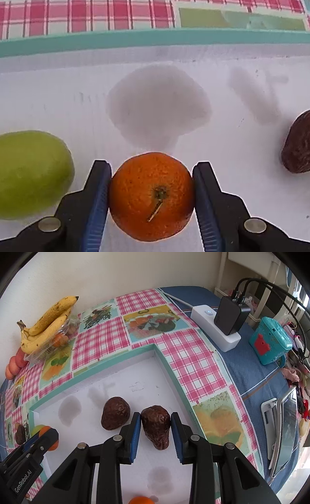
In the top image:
Question: delta depth pixel (265, 115) vs the green fruit at (18, 174)?
a) 0.075 m b) 0.035 m
Answer: a

Question: delta depth the white tray at (239, 60) vs the orange tangerine at (151, 196)?
a) 0.042 m b) 0.021 m c) 0.084 m d) 0.171 m
Answer: c

Question: delta depth pixel (235, 148) vs pixel (2, 54)?
a) 0.024 m b) 0.008 m c) 0.014 m d) 0.040 m
Answer: d

Question: delta depth pixel (297, 108) vs pixel (196, 239)?
a) 0.037 m b) 0.069 m c) 0.238 m d) 0.128 m
Answer: a

Question: How long would a straight line from the white tray at (239, 60) to the orange tangerine at (151, 196) be?
a) 0.273 m b) 0.183 m c) 0.123 m d) 0.407 m
Answer: c

